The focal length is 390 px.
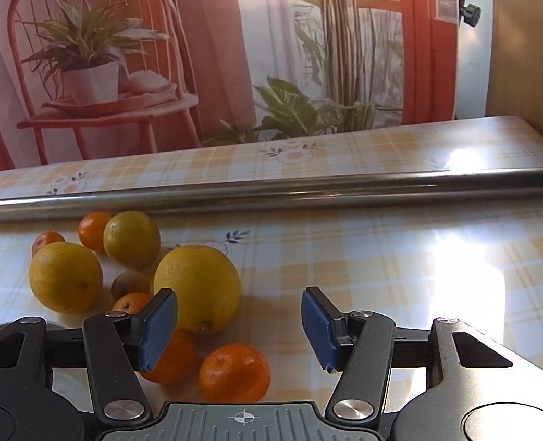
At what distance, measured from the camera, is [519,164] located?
1.171 feet

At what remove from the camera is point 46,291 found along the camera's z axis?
0.799 feet

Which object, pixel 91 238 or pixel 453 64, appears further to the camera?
pixel 453 64

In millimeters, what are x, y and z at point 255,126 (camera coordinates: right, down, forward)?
(-30, -186, 756)

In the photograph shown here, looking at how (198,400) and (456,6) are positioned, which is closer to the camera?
(198,400)

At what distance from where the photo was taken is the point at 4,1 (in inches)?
23.09

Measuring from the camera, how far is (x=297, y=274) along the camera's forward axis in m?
0.286

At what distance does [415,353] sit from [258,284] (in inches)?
7.82

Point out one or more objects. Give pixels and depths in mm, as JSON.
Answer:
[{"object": "kiwi", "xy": [130, 284], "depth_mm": 266}, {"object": "lemon", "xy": [198, 289], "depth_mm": 224}, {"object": "tangerine", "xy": [234, 372], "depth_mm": 194}]

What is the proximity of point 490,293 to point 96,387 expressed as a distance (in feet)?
0.859

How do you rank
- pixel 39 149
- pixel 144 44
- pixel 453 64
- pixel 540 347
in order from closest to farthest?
pixel 540 347 → pixel 453 64 → pixel 144 44 → pixel 39 149

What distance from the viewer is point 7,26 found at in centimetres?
62.4

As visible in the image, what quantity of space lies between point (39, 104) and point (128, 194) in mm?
612

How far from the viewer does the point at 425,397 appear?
0.061 m

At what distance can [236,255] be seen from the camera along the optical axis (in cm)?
30.8

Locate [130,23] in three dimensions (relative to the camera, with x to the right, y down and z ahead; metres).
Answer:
(-0.259, -0.369, 0.629)

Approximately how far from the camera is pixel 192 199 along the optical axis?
34.1 centimetres

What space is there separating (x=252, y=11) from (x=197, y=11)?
100 mm
